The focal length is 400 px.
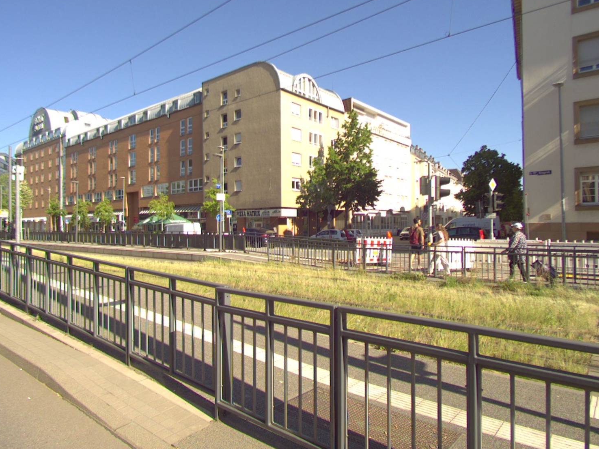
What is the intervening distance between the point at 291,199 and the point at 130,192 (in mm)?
31925

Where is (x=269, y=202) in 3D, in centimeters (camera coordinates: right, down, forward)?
(-336, -233, 4377)

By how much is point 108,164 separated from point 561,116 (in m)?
65.1

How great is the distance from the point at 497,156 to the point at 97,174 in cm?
6375

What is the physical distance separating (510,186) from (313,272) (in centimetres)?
4707

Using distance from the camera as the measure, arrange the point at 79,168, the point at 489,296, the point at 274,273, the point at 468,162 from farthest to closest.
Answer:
the point at 79,168 → the point at 468,162 → the point at 274,273 → the point at 489,296

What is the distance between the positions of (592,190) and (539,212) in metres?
5.51

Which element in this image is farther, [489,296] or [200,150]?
[200,150]

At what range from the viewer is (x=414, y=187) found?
72092 millimetres

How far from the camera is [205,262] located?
651 inches

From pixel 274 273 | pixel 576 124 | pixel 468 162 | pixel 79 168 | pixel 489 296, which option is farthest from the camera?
pixel 79 168

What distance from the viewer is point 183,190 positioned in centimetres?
5438

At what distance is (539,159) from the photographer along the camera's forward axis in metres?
21.8

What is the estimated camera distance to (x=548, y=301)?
823 cm

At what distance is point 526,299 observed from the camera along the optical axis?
27.5 ft

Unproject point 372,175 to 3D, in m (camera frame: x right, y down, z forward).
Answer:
(7.66, -5.06, 43.59)

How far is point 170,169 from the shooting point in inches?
2204

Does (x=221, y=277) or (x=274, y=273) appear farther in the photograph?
(x=274, y=273)

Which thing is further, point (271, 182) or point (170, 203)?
point (170, 203)

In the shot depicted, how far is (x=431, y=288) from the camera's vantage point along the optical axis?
10.0 m

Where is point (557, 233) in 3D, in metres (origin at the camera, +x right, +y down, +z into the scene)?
(12.77, 0.40, 21.24)

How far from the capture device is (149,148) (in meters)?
59.3

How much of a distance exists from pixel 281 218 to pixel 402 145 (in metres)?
34.0
